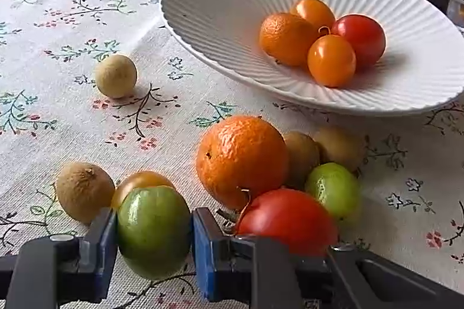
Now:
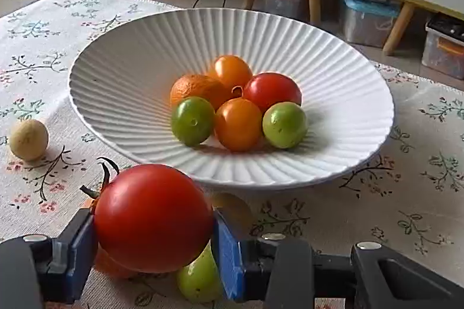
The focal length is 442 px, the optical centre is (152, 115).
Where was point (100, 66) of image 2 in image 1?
[187, 2]
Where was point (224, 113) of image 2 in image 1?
[319, 48]
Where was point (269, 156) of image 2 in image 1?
[366, 91]
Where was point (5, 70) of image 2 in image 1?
[67, 12]
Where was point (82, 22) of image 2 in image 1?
out of view
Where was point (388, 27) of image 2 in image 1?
out of view
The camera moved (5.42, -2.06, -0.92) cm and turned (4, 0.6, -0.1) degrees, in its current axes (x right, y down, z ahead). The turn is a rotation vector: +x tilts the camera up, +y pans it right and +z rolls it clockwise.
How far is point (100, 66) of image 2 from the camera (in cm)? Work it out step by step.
Match in image 1: (187, 2)
Lens distortion: small
Without the rotation = (187, 2) rotated by (-4, -0.6, 0.1) degrees = (182, 34)
Shift in x = 182 − 100 = 82 px
Pixels from centre = 182 − 152 = 30 px
Depth = (focal length × move right − pixels from centre × move ahead) ÷ shift = (442 × 5.42 − 30 × (-0.92)) ÷ 82 = (2395.64 − (-27.6)) ÷ 82 = 2423.24 ÷ 82 = 29.6 cm
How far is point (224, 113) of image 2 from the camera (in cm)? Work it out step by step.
Match in image 1: (319, 48)
Lens distortion: too large to triangulate
Depth by eye ≈ 25.6 cm
